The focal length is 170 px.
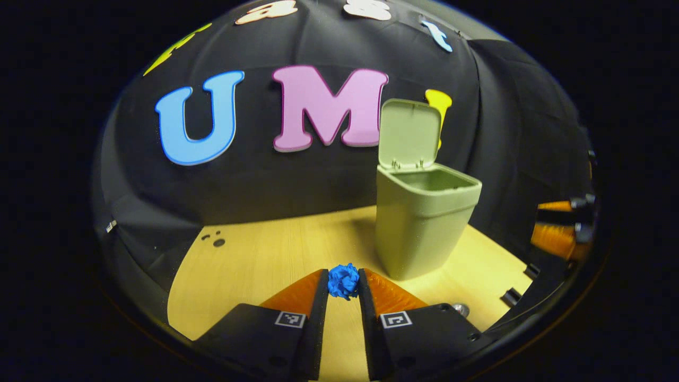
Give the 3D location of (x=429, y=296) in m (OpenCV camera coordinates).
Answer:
(0.210, 0.269, 0.294)

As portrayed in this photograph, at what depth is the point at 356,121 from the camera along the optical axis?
470mm

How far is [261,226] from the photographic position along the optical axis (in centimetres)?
59.7

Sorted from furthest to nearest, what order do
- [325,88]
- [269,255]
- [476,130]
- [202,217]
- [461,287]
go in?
[476,130] → [202,217] → [269,255] → [325,88] → [461,287]

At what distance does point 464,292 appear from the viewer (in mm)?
273

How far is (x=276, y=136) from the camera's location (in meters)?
0.432

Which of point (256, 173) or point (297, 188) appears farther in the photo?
point (297, 188)

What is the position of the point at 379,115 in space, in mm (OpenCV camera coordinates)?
(121, -292, 475)

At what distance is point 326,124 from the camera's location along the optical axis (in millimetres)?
452

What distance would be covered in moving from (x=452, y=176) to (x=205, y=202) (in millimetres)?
799

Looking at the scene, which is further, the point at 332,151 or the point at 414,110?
the point at 332,151

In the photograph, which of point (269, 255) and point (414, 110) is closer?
point (414, 110)

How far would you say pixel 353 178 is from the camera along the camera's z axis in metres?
0.589

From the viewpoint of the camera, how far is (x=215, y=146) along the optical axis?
0.372 m

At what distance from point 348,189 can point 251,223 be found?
421mm

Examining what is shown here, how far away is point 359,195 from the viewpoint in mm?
645

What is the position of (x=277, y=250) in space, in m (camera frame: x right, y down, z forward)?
(-0.202, 0.194, 0.484)

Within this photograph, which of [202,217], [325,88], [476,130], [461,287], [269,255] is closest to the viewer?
[461,287]

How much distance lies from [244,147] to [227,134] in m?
0.072

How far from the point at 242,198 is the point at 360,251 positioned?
1.442 ft

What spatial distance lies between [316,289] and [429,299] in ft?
1.162

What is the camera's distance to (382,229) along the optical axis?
411 millimetres

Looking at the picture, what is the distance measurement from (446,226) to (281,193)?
1.633ft
